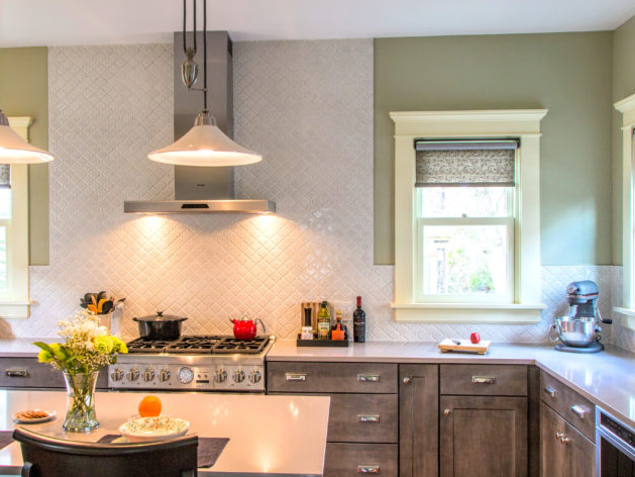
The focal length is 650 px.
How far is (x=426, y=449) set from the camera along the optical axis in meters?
3.88

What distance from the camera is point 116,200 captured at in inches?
179

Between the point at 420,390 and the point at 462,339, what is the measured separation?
696mm

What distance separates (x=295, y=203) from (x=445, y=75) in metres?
1.34

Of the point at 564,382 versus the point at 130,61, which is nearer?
the point at 564,382

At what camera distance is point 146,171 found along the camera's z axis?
4.52 m

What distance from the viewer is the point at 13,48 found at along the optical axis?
15.0 ft

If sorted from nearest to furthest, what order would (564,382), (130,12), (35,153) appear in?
(35,153) → (564,382) → (130,12)

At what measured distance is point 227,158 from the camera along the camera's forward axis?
2.63 m

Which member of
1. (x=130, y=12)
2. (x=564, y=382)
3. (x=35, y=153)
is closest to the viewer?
(x=35, y=153)

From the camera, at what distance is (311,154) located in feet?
14.8

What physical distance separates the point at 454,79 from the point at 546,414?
224 cm

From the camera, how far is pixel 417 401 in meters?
3.87

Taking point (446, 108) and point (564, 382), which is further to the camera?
point (446, 108)

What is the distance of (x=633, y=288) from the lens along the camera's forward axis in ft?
13.4

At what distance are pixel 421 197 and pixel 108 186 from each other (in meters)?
2.21

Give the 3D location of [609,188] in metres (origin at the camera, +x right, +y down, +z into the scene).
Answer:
(1.93, -0.33, 4.44)

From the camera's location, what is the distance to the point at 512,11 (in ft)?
13.3

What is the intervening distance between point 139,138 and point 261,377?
75.7 inches

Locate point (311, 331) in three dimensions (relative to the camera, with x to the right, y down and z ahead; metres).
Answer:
(-0.04, 0.62, 4.27)

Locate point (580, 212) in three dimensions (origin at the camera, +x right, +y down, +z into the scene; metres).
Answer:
(1.75, -0.17, 4.44)

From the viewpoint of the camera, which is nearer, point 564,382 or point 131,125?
point 564,382

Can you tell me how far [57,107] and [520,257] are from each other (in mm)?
3395
